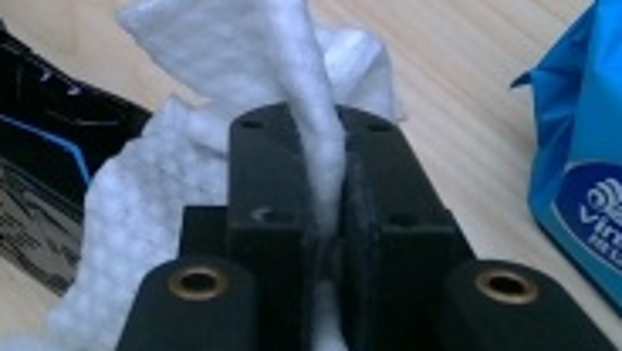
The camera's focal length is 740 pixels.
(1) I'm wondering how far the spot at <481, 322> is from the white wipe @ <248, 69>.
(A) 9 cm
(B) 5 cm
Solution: B
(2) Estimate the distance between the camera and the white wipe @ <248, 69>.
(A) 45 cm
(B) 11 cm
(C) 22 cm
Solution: B
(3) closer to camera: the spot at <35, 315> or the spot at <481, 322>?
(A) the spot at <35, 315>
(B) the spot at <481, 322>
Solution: B
